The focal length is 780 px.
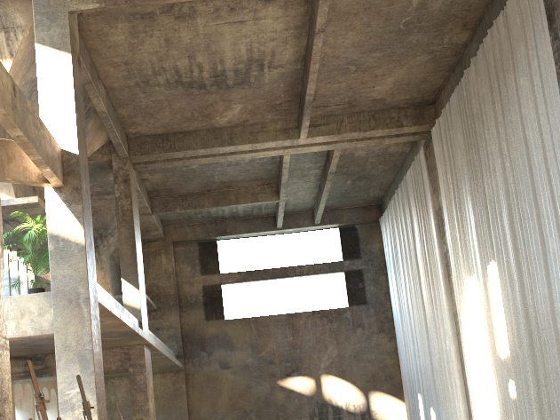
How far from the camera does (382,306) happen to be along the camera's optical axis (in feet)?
96.4

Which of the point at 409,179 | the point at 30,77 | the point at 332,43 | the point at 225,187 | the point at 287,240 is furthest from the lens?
the point at 287,240

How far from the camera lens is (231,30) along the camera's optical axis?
16256 millimetres

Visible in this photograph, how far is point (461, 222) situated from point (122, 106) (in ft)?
28.0

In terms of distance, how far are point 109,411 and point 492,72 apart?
728 inches

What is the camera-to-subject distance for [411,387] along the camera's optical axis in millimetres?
26281

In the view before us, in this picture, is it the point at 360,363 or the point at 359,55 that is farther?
the point at 360,363

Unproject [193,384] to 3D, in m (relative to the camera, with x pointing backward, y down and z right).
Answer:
(-28.37, 6.44, -3.22)

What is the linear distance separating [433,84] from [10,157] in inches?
449

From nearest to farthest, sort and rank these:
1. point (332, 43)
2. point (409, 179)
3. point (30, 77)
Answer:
point (30, 77) → point (332, 43) → point (409, 179)

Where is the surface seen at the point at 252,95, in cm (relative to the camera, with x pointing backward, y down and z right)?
(-1933, -273, -68)

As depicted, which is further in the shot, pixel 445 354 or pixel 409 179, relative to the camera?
pixel 409 179

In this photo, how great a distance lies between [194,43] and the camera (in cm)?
1657

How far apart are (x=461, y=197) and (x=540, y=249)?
4.99 metres

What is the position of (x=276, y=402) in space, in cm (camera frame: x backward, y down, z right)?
(-2826, 709, -11)

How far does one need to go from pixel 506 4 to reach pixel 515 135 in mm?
2401

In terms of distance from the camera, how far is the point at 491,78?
1634cm

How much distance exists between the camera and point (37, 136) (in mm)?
11461

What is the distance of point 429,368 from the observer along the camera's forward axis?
75.6 ft

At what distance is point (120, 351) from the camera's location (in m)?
19.3

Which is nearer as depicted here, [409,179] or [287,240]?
[409,179]

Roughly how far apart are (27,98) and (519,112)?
9.40 meters

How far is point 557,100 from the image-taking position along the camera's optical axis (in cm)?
1321
